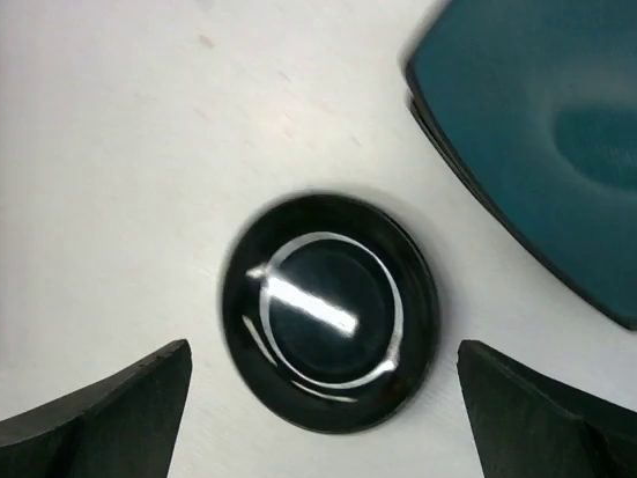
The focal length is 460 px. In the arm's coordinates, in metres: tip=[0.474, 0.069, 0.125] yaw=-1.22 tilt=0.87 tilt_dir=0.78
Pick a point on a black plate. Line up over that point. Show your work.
Black plate: at (328, 313)
Going straight down, the gripper lands at: (414, 309)
Error right in the image ≈ -0.058 m
Error up in the image ≈ -0.007 m
Image right, in the arm's axes = (cos(yaw), sin(yaw)) = (cos(-1.22), sin(-1.22)) = (0.344, -0.939)
Image up, in the arm's axes = (-sin(yaw), cos(yaw)) = (0.939, 0.344)
Move = error right * image right + error up * image up = -0.058 * (0.344, -0.939) + (-0.007) * (0.939, 0.344) = (-0.027, 0.052) m
Goal = tip + move = (0.474, 0.069) + (-0.027, 0.052) = (0.447, 0.121) m
Length of the move = sqrt((-0.027)^2 + 0.052^2) = 0.059 m
Lined up before moving (within 0.02 m)? 0.059 >= 0.02, so no
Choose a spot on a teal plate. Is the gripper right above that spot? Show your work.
Teal plate: at (576, 151)
Going straight down, the gripper lands at: (414, 309)
Error right in the image ≈ 0.077 m
Error up in the image ≈ 0.077 m
Image right, in the arm's axes = (cos(yaw), sin(yaw)) = (cos(-1.22), sin(-1.22)) = (0.344, -0.939)
Image up, in the arm's axes = (-sin(yaw), cos(yaw)) = (0.939, 0.344)
Move = error right * image right + error up * image up = 0.077 * (0.344, -0.939) + 0.077 * (0.939, 0.344) = (0.099, -0.046) m
Goal = tip + move = (0.474, 0.069) + (0.099, -0.046) = (0.573, 0.023) m
Length of the move = sqrt(0.099^2 + (-0.046)^2) = 0.109 m
Lined up (within 0.02 m)? 0.109 >= 0.02, so no
